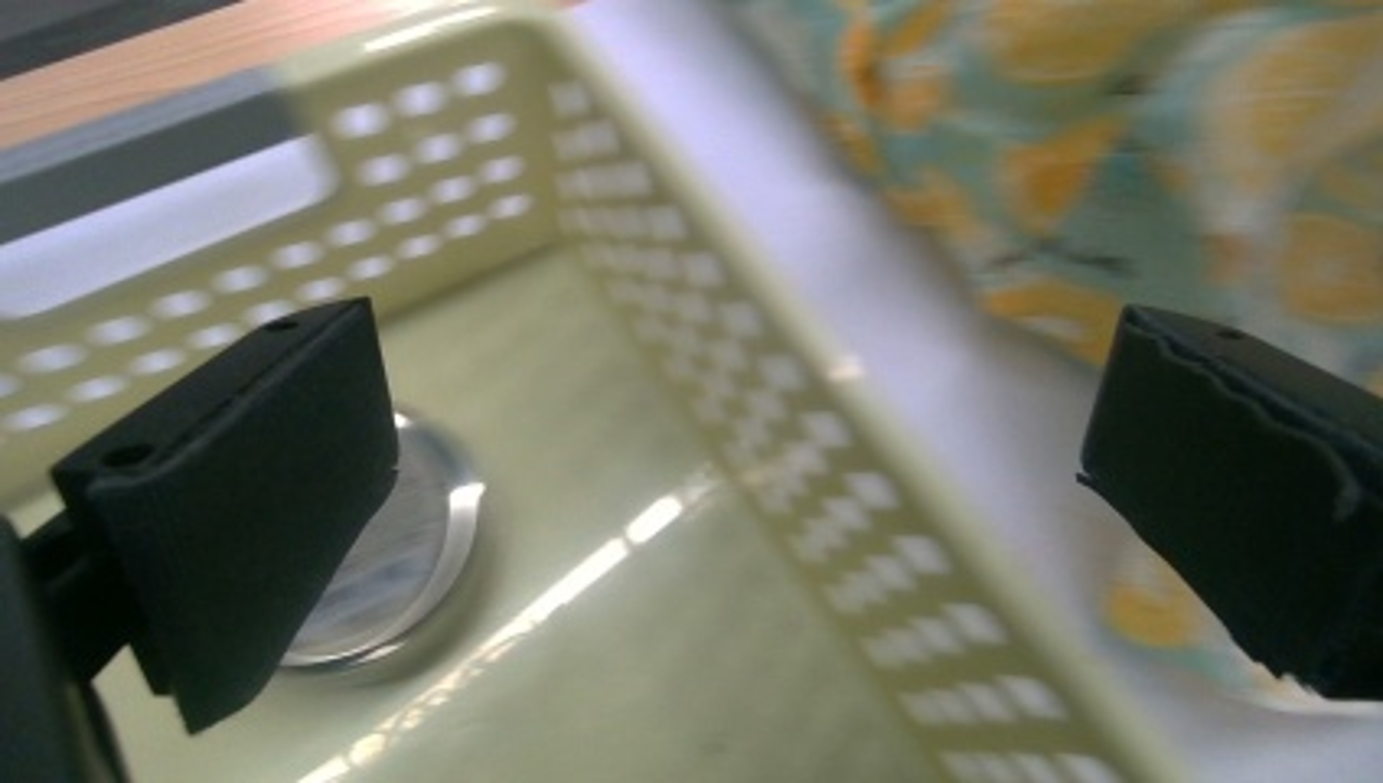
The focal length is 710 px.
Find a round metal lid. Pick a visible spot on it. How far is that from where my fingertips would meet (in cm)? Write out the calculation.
Where the fingertips would meet: at (723, 361), depth ≈ 10.8 cm
Round metal lid: at (389, 552), depth ≈ 17.0 cm
Ahead = object depth − fingertip depth = 17.0 − 10.8 = 6.2 cm
Right of the fingertips ≈ -7.7 cm
Down from the fingertips ≈ 4.3 cm
Distance = √(ahead² + right² + down²) = √(6.2² + (-7.7)² + 4.3²) = 10.8 cm
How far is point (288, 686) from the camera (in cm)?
17.6
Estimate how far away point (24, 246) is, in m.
0.155
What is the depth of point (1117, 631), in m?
0.199
